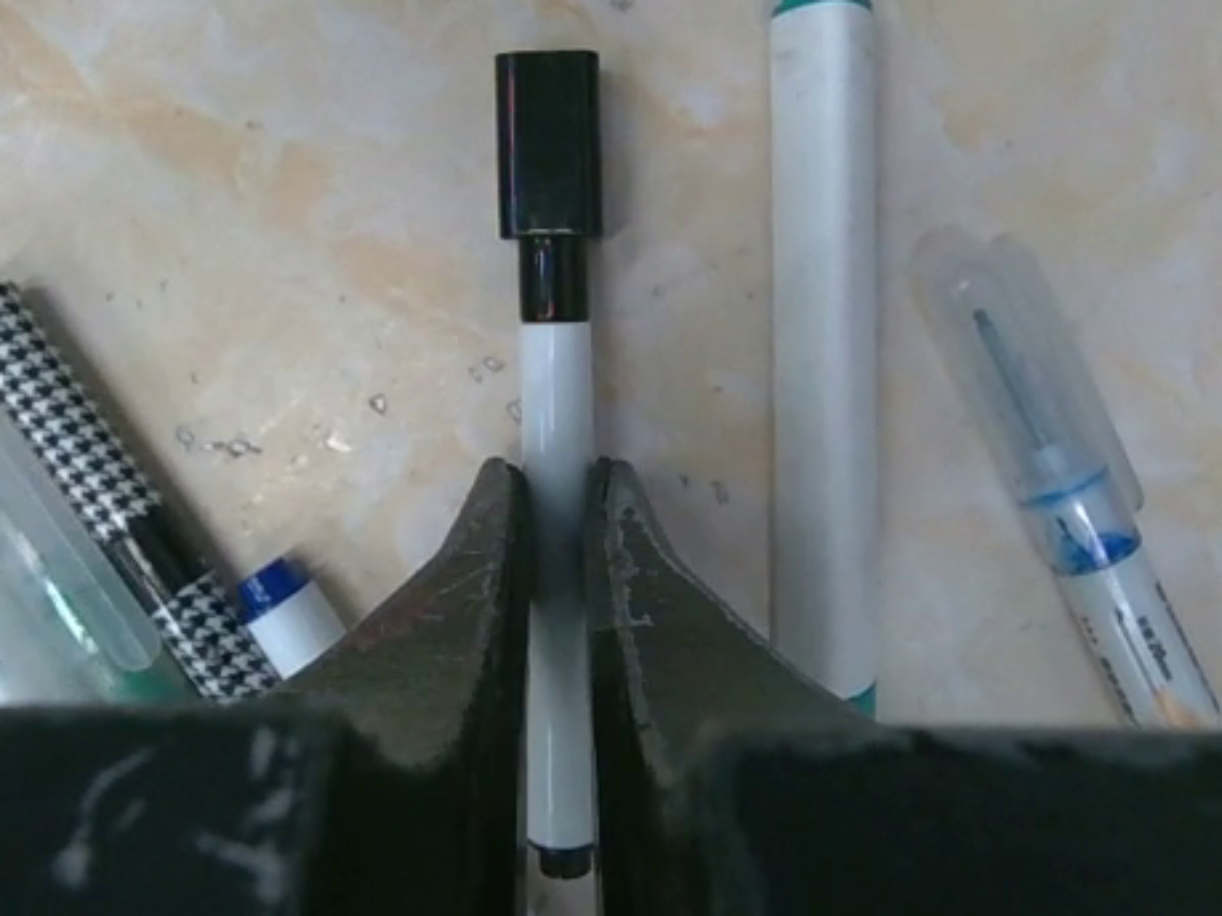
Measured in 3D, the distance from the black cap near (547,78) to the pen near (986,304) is 0.06 m.
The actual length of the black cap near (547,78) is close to 0.03 m.
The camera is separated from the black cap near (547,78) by 0.14 m.
